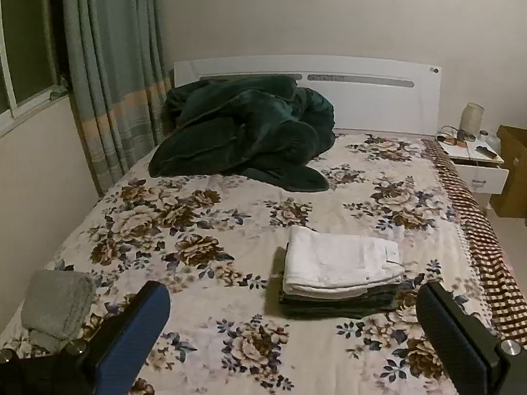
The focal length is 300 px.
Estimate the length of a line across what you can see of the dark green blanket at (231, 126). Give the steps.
Actual size ≈ 93.1 cm
Edges: (173, 121), (334, 137)
Size in pixels = √((334 − 173)² + (137 − 121)²) = 162 px
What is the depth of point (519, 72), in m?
1.58
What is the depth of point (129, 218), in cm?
110.9
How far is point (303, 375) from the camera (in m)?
0.65
